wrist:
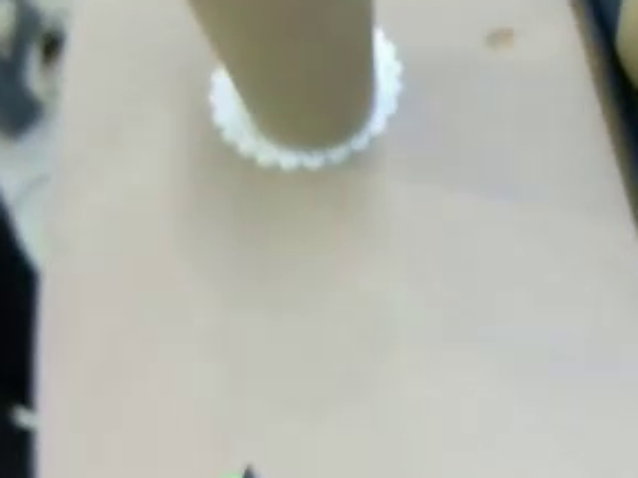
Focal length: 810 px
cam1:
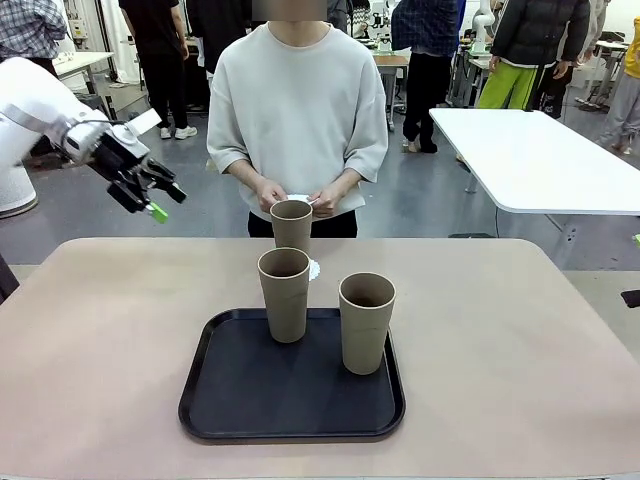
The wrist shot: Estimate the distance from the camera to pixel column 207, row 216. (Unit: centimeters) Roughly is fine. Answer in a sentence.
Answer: That's 39cm.
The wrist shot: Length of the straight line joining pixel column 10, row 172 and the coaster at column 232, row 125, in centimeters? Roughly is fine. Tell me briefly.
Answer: About 122cm apart.
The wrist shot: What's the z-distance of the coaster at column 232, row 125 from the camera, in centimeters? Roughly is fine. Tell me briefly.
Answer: Estimated at 41cm.
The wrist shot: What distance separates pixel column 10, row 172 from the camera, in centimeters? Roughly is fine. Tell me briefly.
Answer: Approximately 149cm.
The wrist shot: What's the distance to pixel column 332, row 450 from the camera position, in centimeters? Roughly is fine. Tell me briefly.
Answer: Roughly 34cm.
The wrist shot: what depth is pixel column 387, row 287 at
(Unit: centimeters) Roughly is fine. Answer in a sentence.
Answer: The depth is 36cm.
